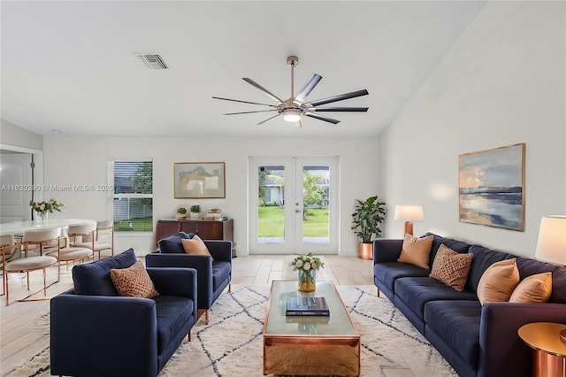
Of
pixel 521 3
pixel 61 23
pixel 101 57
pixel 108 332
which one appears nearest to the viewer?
pixel 108 332

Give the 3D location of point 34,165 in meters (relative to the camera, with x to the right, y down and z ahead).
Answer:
(-5.13, -0.48, 6.55)

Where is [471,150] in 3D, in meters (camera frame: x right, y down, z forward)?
(2.05, -0.41, 3.45)

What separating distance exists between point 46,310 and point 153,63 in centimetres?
315

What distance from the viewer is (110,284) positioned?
2.44 metres

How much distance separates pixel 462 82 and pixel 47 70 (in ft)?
16.8

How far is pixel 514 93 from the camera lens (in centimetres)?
279

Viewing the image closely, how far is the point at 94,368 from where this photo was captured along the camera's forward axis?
6.93ft

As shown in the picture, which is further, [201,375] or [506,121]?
[506,121]

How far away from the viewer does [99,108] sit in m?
5.27

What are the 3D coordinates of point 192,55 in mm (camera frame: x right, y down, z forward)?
(-1085, -1593, 3789)

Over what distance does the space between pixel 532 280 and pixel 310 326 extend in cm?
153

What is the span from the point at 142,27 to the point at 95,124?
3416mm

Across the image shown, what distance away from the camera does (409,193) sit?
505 cm

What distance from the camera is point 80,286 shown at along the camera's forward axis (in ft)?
7.47

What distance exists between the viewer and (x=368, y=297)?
4016 millimetres

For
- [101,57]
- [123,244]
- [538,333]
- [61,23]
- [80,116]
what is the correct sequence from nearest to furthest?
[538,333], [61,23], [101,57], [80,116], [123,244]

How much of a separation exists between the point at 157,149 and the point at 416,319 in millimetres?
5724

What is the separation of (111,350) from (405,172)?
4.61 m

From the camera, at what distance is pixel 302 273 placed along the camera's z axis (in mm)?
3213

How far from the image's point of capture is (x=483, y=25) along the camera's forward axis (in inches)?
124

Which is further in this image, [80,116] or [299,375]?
[80,116]

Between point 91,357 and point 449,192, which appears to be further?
point 449,192
